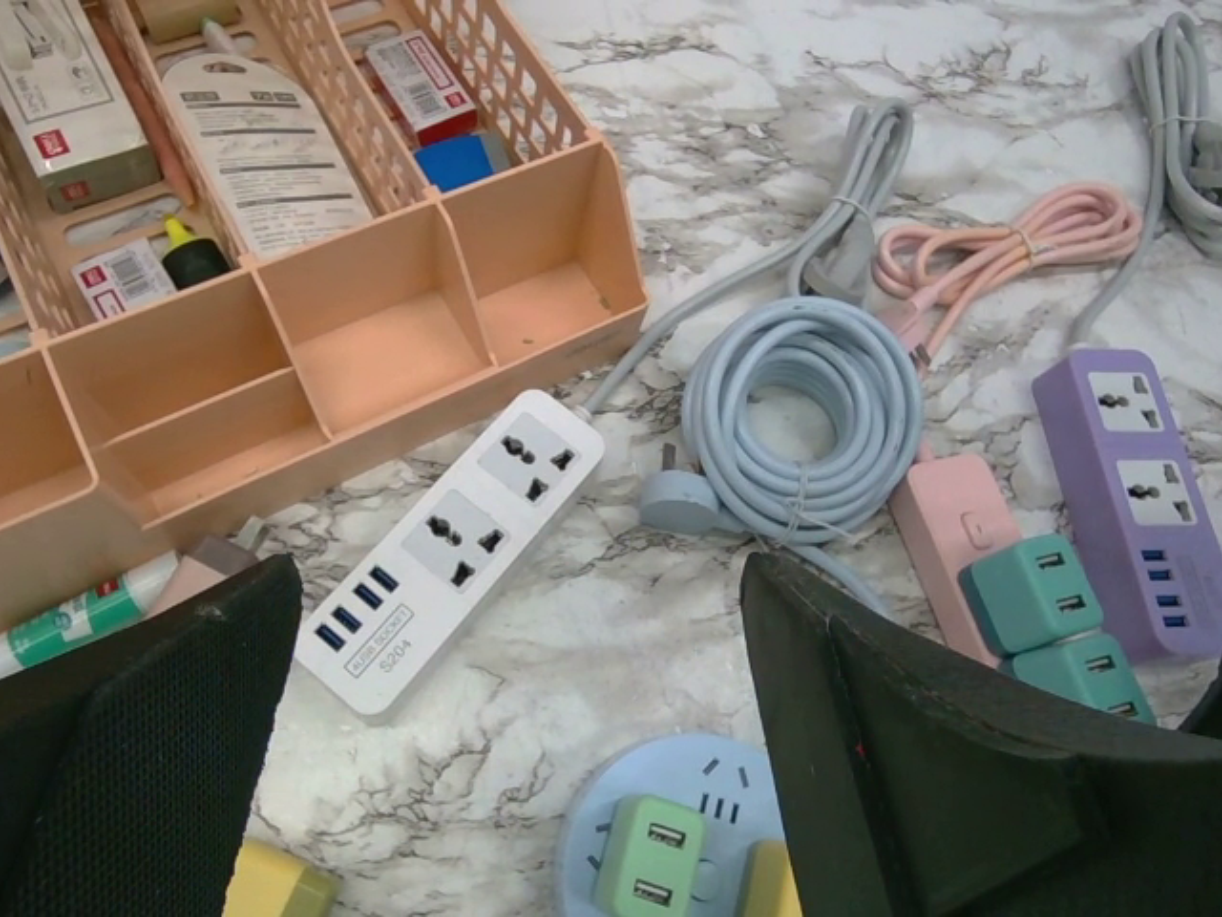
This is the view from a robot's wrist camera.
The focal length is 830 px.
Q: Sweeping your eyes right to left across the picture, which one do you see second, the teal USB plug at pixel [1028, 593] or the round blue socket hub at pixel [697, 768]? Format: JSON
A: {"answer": "the round blue socket hub"}
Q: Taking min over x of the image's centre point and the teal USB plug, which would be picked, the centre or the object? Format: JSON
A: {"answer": "the centre"}
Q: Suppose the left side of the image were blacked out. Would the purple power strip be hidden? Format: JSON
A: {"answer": "no"}
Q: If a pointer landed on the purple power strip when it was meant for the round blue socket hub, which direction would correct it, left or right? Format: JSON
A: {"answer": "left"}
